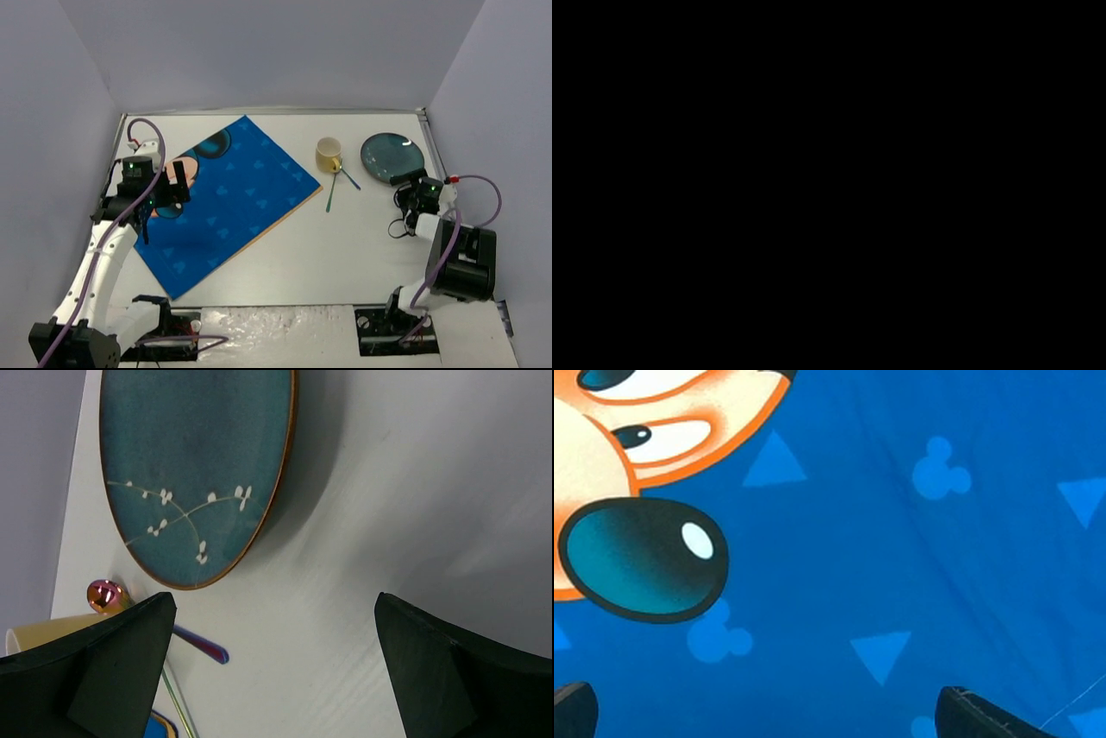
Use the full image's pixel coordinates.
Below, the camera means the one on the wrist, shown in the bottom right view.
1. sideways move needed to align with the placemat @ (984,561)?
right: 11.8 cm
2. Along the tool's pointing axis, how far past the tip is the placemat @ (984,561)?
about 16.0 cm
